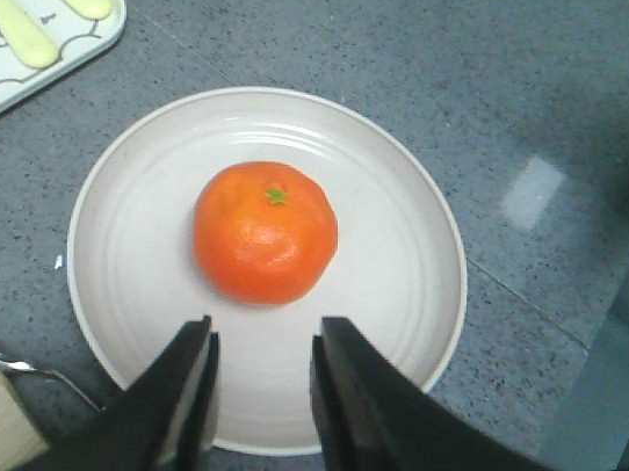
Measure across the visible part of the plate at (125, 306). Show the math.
Physical size ≈ 19.7 cm
Edges: (98, 359), (426, 173)
Apparent size = √((426 − 98)² + (359 − 173)²) = 377 px
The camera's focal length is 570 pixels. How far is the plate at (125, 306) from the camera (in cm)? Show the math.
Distance from the camera = focal length × physical size ÷ apparent size = 570 × 19.7 ÷ 377 = 29.8 cm
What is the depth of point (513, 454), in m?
0.068
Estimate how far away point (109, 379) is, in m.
0.268
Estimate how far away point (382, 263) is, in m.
0.317
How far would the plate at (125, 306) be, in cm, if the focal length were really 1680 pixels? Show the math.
Distance from the camera = focal length × physical size ÷ apparent size = 1680 × 19.7 ÷ 377 = 87.8 cm
